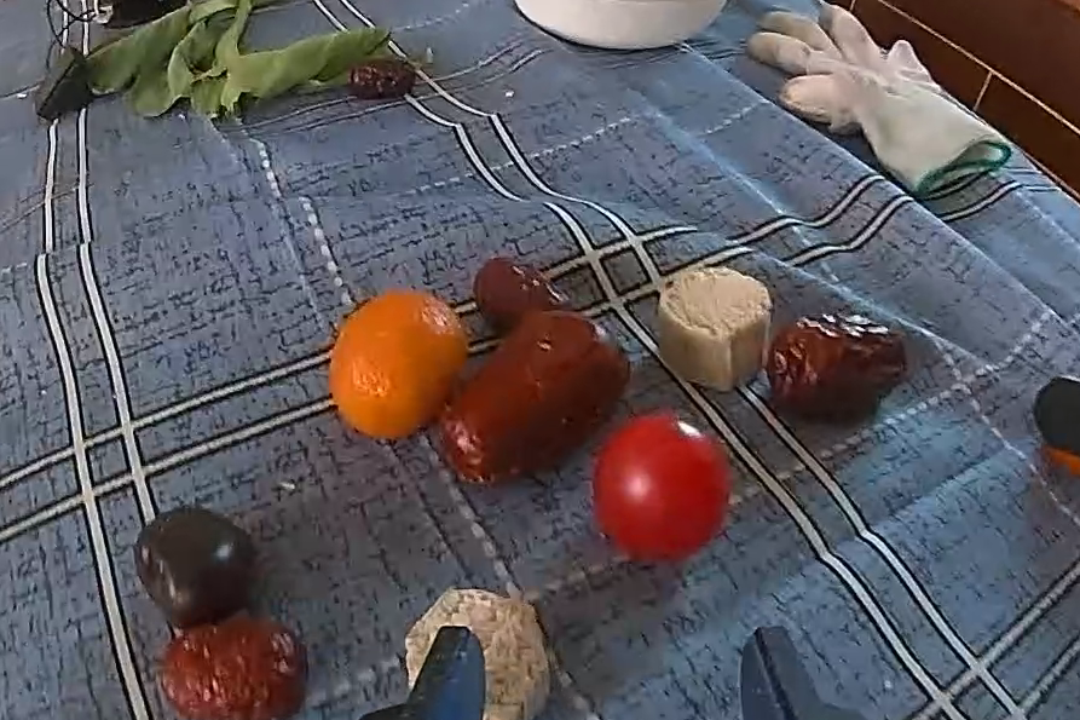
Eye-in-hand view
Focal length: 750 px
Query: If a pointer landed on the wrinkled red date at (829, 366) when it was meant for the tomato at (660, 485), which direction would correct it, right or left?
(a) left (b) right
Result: a
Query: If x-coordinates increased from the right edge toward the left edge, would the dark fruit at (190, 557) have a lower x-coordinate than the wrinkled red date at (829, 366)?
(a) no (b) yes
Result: a
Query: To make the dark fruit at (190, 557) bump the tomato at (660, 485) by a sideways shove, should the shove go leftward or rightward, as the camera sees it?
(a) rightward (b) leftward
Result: a
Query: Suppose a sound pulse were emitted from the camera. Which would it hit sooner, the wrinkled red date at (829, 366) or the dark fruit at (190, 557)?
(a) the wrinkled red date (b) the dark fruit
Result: b
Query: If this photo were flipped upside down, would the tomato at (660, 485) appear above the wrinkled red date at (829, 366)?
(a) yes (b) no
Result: a
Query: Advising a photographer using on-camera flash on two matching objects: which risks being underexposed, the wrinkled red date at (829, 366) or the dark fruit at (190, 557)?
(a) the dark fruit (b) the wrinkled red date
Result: b
